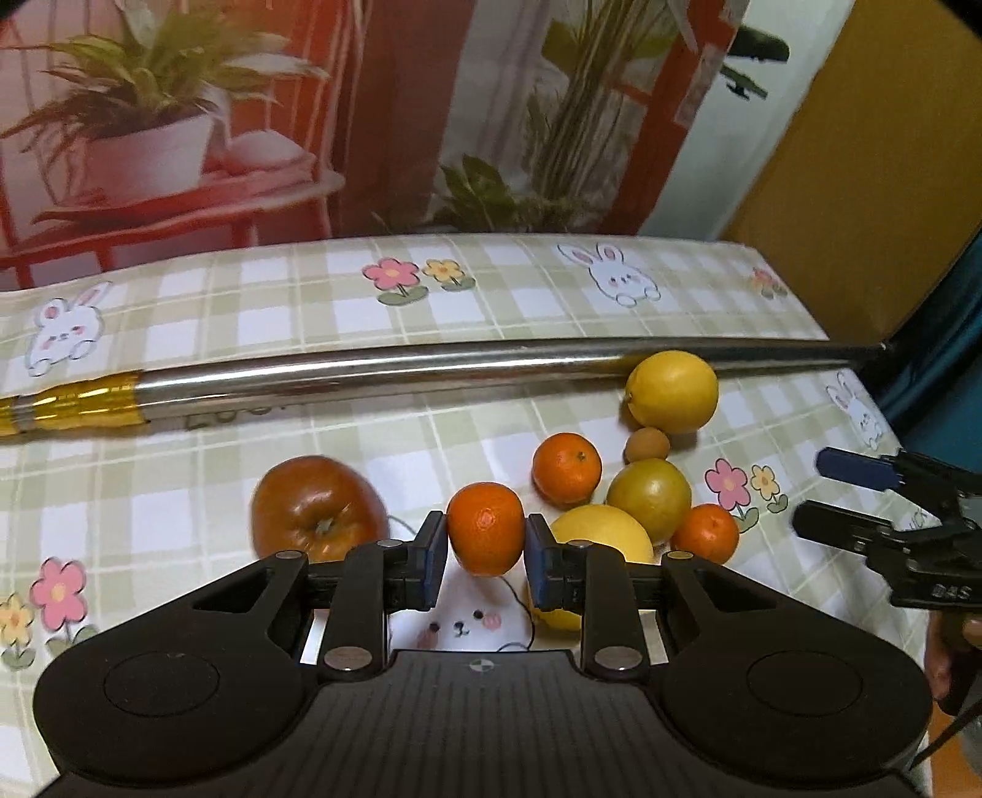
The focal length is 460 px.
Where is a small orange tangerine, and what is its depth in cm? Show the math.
Position in the image: (484, 536)
Edge pixels: (485, 482), (485, 576)
Apparent span = 576 - 482 = 94 px
Physical span ~ 3.2 cm
Depth = focal length * physical span / apparent span = 460 * 3.2 / 94 = 15.7 cm
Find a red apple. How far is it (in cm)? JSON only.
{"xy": [316, 506], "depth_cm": 15.7}
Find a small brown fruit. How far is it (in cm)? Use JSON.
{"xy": [647, 444], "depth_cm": 25.7}
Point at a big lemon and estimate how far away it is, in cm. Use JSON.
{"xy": [672, 390], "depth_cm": 25.4}
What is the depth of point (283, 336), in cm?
26.5
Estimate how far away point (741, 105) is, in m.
0.794
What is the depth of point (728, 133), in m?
0.886
